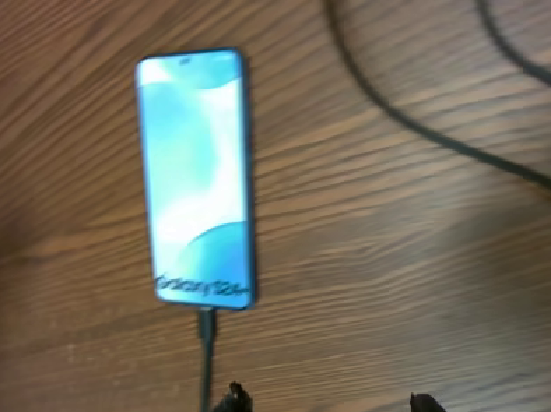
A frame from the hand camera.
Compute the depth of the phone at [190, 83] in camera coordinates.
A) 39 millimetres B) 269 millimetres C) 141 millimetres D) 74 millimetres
B
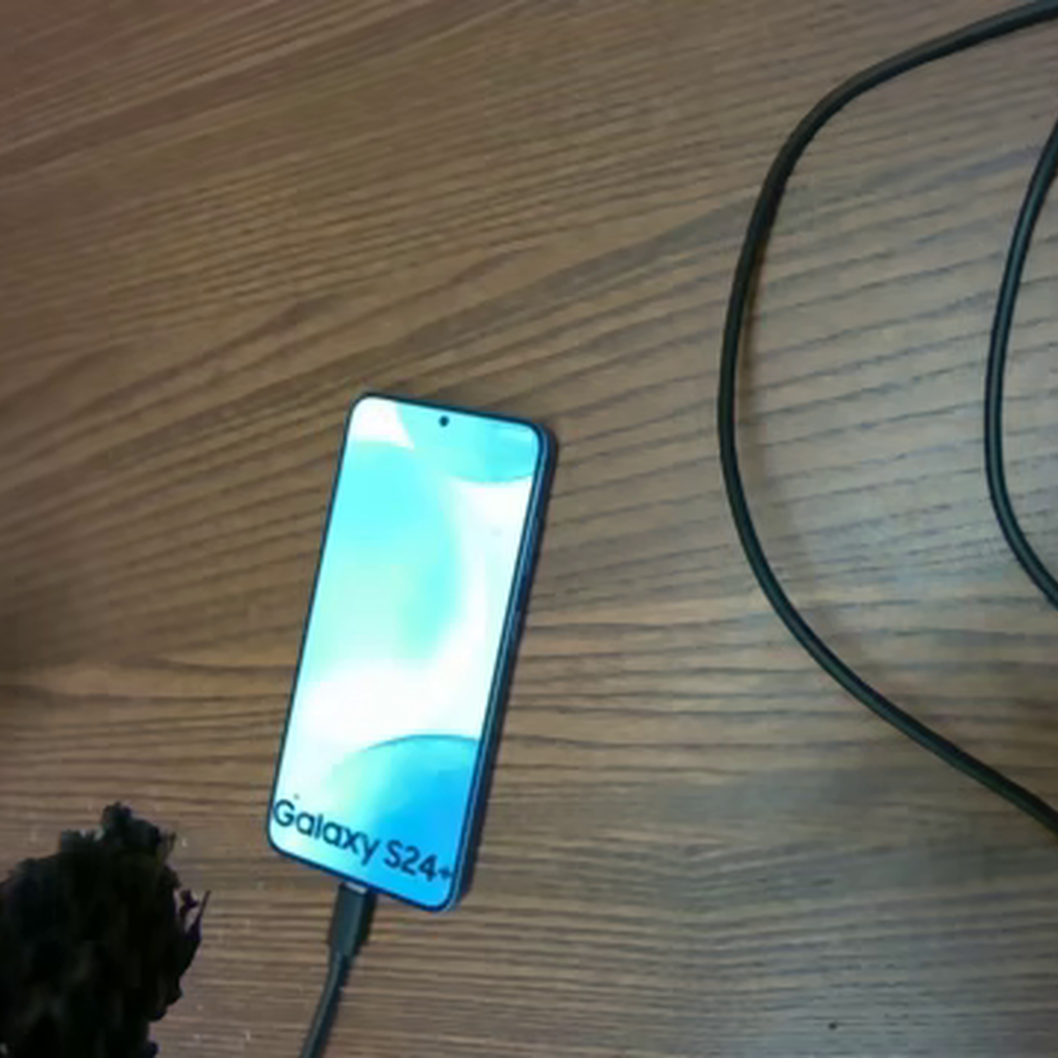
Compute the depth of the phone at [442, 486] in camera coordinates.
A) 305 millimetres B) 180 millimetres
A
